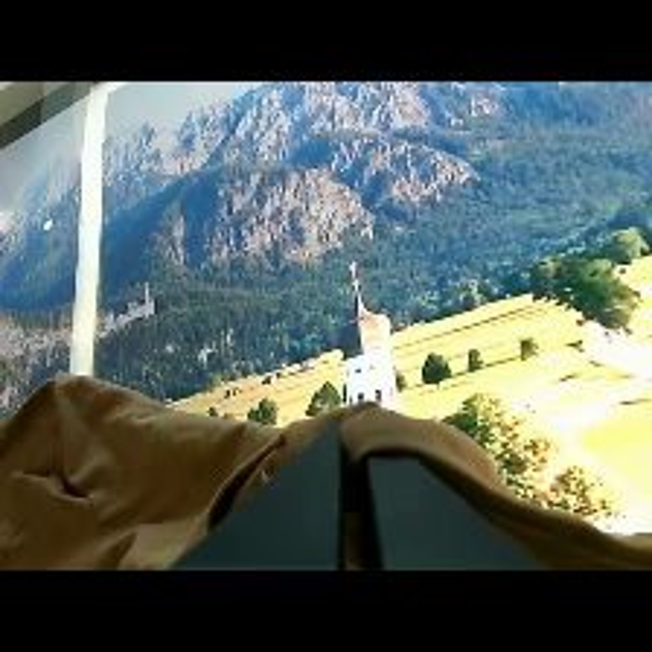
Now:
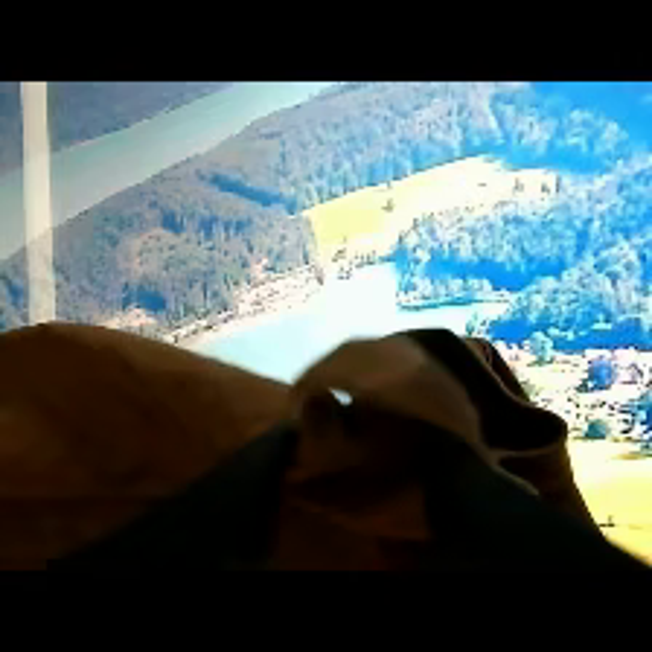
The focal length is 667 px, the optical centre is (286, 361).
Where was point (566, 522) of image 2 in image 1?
on the gripper
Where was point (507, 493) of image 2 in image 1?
on the gripper
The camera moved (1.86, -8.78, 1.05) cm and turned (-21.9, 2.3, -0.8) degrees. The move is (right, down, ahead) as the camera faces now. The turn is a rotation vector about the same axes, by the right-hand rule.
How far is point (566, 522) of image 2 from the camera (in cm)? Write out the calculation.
Same point in image 1: it moves with the camera, so can't triangulate
Depth by eye ≈ 11.0 cm
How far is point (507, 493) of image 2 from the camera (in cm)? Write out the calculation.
Same point in image 1: it moves with the camera, so can't triangulate
Depth by eye ≈ 12.1 cm
